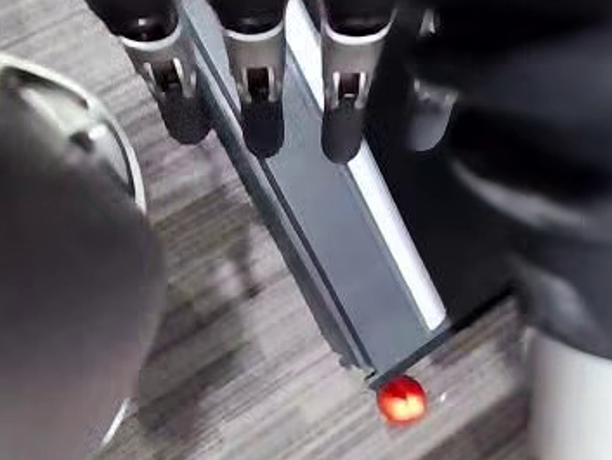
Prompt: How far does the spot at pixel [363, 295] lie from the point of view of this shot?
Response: 489 millimetres

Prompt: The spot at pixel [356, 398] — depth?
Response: 669 millimetres

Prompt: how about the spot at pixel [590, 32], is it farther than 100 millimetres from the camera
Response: no

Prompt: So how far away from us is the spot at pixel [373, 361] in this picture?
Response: 495 millimetres

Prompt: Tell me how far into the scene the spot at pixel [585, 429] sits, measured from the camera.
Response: 105 millimetres

